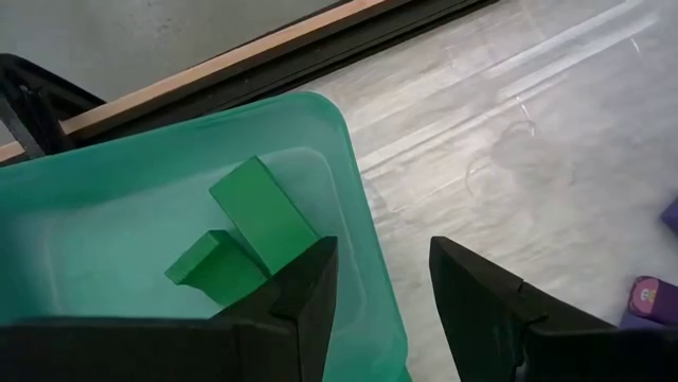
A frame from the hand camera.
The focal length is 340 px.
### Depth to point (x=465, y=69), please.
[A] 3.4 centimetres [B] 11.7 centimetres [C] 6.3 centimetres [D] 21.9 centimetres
[D] 21.9 centimetres

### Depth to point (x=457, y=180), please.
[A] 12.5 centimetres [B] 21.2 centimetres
[B] 21.2 centimetres

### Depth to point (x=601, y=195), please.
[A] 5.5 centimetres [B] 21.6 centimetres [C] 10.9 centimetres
[B] 21.6 centimetres

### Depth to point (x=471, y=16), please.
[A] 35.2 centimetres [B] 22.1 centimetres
[B] 22.1 centimetres

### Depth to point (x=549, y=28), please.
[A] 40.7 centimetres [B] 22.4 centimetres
[B] 22.4 centimetres

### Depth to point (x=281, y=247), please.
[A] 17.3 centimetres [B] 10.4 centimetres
[A] 17.3 centimetres

